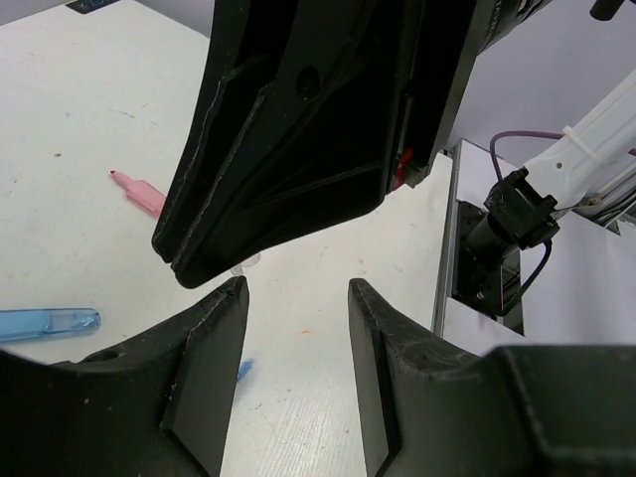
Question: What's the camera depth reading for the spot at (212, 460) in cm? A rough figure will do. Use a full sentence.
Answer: Seen from the camera, the spot at (212, 460) lies at a depth of 10 cm.

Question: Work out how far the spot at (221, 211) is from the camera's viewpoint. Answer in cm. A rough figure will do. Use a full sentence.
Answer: The spot at (221, 211) lies at roughly 12 cm from the camera.

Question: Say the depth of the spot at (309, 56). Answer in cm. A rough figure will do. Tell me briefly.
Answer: The depth of the spot at (309, 56) is 9 cm.

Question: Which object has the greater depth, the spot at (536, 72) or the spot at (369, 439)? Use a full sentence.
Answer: Depth comparison of the spot at (536, 72) and the spot at (369, 439): the farther is the spot at (536, 72).

